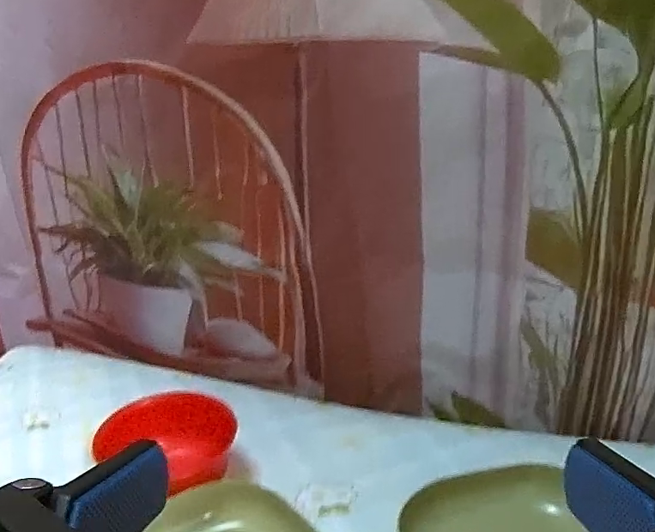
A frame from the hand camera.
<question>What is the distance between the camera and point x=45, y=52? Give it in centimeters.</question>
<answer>68.5 centimeters or so.</answer>
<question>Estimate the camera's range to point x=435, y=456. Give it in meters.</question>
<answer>0.516 meters from the camera.</answer>
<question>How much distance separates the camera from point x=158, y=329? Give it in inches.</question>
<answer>I'd estimate 29.9 inches.</answer>
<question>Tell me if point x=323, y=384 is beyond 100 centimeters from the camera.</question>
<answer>No</answer>
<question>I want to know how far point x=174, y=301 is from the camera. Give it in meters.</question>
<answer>I'd say 0.732 meters.</answer>
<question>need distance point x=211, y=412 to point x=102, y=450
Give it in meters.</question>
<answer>roughly 0.095 meters</answer>
